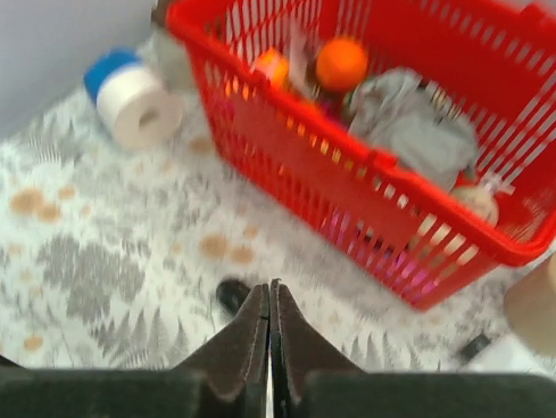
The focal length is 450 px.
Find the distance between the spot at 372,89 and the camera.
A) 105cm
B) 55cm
B
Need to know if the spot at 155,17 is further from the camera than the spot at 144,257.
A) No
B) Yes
B
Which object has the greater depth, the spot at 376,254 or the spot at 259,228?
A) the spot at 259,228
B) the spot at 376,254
A
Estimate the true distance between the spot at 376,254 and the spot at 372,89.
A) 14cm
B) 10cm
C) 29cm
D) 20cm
D
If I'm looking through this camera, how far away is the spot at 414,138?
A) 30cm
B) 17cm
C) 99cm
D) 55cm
D
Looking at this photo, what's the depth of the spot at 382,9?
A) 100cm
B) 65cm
B
